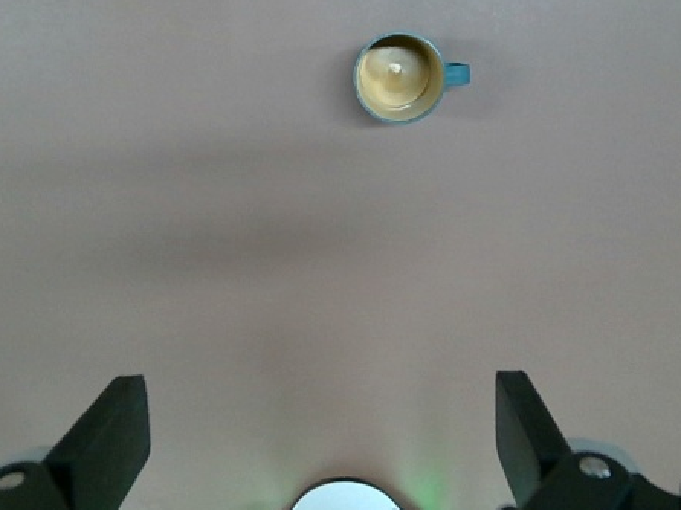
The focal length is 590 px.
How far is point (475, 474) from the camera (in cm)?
71.6
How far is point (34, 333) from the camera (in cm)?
69.4
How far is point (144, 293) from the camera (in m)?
0.678
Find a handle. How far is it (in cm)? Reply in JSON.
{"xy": [457, 71], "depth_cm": 59.1}
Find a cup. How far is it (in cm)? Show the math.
Location: (403, 75)
Edges: (362, 106), (436, 49)
Size in pixels = sqrt((436 - 362)**2 + (106 - 49)**2) = 93 px
Physical size ~ 9.2 cm
Depth = focal length * physical size / size in pixels = 590 * 9.2 / 93 = 58.4 cm
